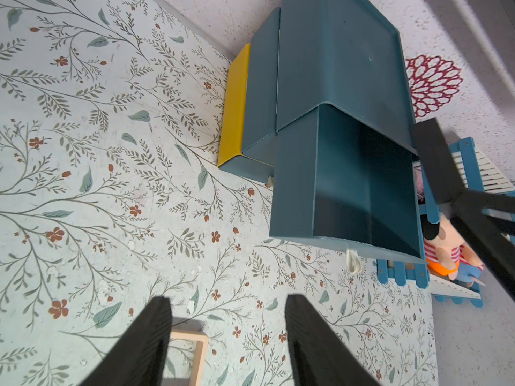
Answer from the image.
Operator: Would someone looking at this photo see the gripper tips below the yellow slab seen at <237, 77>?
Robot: Yes.
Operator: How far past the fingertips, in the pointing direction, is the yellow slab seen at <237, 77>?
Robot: Around 0.375 m.
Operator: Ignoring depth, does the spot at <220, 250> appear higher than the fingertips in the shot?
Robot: Yes.
